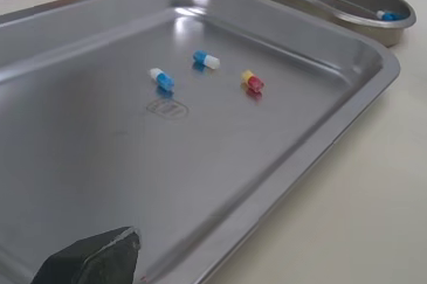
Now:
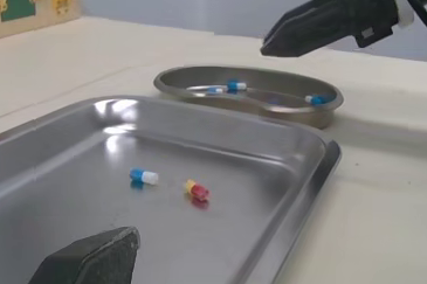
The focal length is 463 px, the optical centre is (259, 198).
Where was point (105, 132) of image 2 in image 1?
[176, 12]
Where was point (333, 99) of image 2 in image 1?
[405, 19]
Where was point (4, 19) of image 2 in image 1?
out of view
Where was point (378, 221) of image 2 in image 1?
[417, 145]
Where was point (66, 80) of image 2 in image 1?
out of view
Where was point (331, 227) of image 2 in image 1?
[371, 141]
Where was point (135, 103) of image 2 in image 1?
out of view
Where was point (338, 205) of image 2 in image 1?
[383, 123]
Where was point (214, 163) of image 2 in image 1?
[273, 60]
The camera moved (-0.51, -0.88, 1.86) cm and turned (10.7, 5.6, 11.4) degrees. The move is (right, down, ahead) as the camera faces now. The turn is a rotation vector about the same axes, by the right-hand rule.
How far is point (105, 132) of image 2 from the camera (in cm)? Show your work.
Match in image 1: (176, 12)
Lens distortion: small
Without the rotation = (176, 12) rotated by (-10.7, -5.6, -11.4) degrees = (108, 126)
Disparity in y = 126 − 132 = -6 px, too small to triangulate
Estimated depth ≈ 36.3 cm
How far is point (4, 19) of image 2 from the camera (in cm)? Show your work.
Match in image 1: out of view, so can't triangulate
Estimated depth ≈ 61.1 cm
